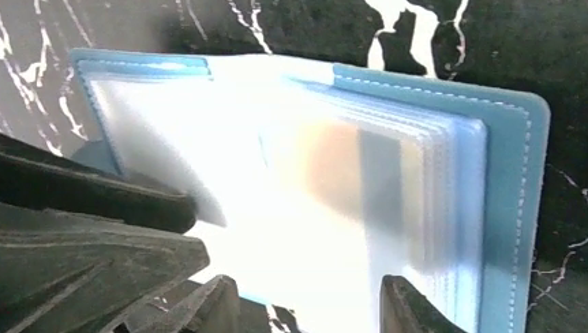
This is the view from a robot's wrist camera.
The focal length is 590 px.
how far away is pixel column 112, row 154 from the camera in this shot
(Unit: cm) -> Around 23.2 centimetres.
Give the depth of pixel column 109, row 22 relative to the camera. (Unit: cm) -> Around 22.2 centimetres.
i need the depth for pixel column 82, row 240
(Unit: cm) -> That's 17.2 centimetres.
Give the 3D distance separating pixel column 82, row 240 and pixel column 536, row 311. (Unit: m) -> roughly 0.131 metres
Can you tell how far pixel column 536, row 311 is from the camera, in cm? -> About 16.1 centimetres.
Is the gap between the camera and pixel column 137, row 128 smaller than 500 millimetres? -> yes
